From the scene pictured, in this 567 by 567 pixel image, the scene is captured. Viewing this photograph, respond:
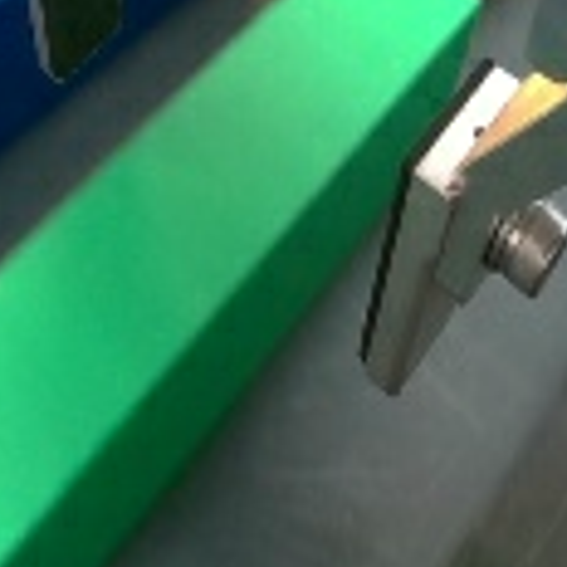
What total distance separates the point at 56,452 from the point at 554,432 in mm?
106

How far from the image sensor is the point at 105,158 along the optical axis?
0.214m

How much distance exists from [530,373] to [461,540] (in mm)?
41

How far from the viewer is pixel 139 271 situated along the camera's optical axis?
15.2cm

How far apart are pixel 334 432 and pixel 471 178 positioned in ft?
0.267

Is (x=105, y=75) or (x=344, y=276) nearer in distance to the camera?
(x=344, y=276)

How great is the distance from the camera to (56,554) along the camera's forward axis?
0.450 feet

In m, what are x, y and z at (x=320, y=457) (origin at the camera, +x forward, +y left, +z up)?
(0.179, -0.008, -0.030)

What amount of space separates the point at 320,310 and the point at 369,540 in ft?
0.156

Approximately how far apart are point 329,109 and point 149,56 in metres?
0.080

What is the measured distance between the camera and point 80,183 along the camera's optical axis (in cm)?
20.9

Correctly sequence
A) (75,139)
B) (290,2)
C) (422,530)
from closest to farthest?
(422,530), (290,2), (75,139)

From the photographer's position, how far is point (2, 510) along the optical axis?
0.125m

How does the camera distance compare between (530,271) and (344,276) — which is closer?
(530,271)

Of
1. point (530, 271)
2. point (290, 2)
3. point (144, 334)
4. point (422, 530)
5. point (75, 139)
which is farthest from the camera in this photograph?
point (75, 139)

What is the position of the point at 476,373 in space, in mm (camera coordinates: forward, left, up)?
(195, -47, -17)

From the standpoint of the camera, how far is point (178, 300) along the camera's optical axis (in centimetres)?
15.0

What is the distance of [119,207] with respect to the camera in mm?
159

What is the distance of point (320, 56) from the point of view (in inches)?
7.39

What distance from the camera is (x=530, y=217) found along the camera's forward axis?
12.0cm

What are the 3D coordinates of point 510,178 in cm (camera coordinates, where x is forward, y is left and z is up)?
(11.1, -3.1, 1.1)

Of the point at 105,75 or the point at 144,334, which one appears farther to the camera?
the point at 105,75

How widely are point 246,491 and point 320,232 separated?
0.048 metres
